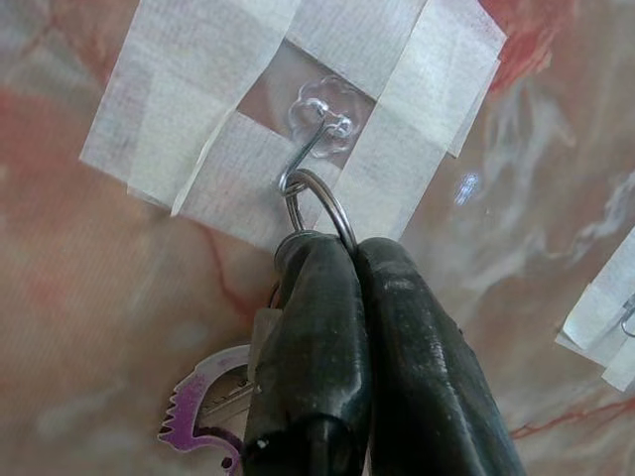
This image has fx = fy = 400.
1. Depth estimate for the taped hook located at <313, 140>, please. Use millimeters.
121 millimeters.
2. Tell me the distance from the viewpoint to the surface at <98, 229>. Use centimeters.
10.9 centimeters.
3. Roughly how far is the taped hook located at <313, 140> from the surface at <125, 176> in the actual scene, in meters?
0.053 meters.
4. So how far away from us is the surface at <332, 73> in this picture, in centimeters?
11.6 centimeters.
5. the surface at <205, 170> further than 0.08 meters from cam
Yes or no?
Yes.
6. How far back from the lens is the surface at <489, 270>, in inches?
6.8 inches.
